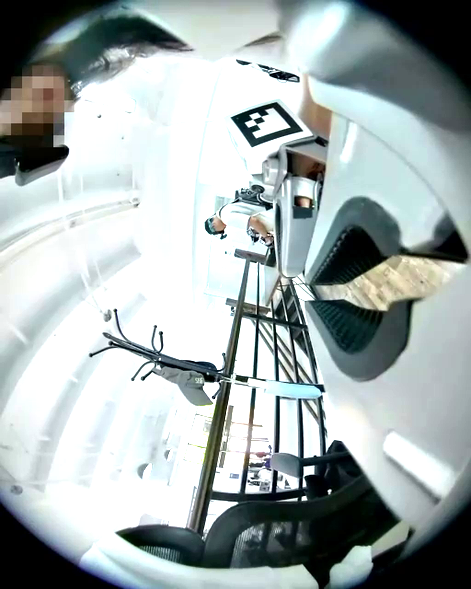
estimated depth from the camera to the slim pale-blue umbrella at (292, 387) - 53 centimeters.
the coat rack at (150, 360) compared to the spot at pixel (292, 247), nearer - The spot at pixel (292, 247).
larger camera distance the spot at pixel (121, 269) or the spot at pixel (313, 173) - The spot at pixel (121, 269).
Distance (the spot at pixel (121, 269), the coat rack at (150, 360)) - 274 centimeters.
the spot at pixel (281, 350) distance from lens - 275 centimeters.
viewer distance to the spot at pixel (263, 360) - 261 centimeters.
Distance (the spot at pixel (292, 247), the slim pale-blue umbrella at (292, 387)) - 65 centimeters.
